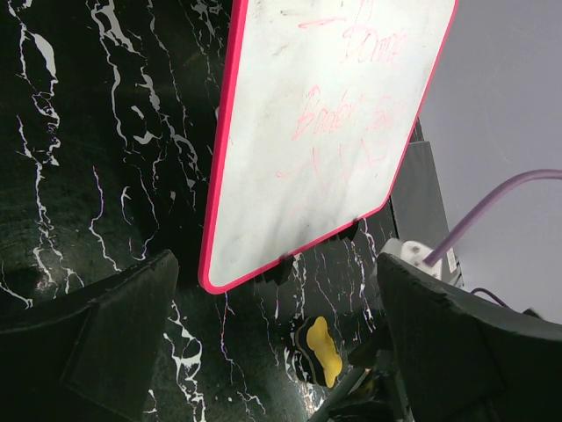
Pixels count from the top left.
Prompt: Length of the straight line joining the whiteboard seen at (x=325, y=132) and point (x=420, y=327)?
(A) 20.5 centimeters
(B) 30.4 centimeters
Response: A

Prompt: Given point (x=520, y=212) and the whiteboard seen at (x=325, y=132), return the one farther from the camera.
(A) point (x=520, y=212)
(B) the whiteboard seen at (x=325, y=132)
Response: A

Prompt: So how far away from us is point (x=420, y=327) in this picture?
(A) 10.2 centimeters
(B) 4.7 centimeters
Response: A

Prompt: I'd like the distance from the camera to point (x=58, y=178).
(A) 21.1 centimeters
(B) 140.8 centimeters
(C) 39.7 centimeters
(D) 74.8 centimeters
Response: A

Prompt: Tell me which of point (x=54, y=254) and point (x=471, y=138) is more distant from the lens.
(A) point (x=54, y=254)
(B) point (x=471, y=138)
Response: B

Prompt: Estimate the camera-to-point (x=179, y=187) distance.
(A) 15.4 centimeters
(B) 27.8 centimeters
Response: B

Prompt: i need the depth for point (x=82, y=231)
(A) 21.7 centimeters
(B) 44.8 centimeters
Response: A

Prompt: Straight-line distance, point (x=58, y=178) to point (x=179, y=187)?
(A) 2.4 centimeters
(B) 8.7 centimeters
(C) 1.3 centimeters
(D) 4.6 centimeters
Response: B

